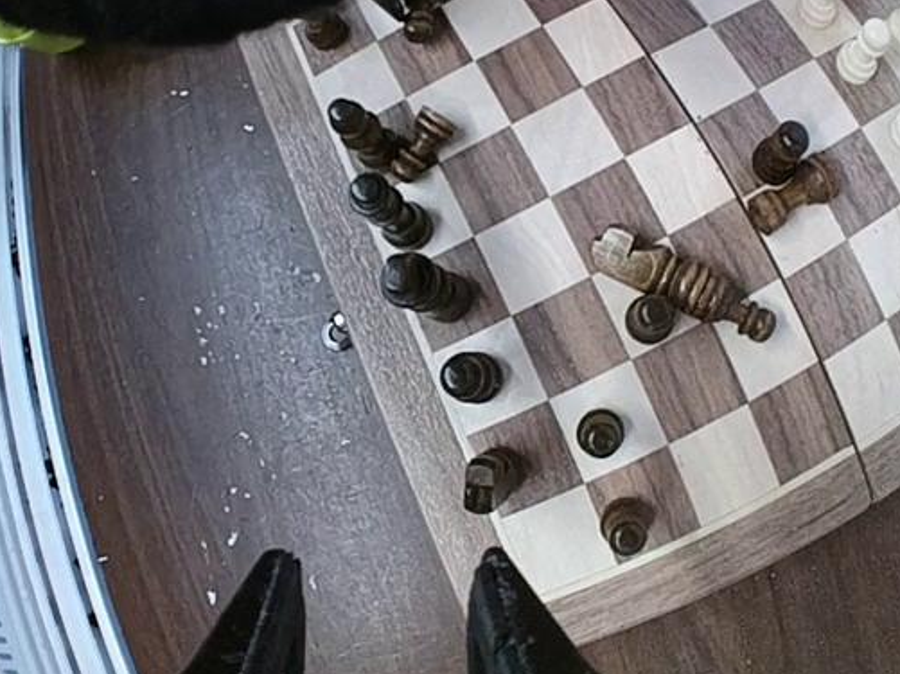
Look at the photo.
hey which is nearer the gripper tips, the dark pawn at 414,284 or the dark brown rook at 818,182? Format: JSON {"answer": "dark pawn"}
What's the planar correction from the current tool axis to the board at 613,81? Give it in centimetres. Format: JSON Use signs: + is right and up. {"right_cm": 8.4, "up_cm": 6.1}
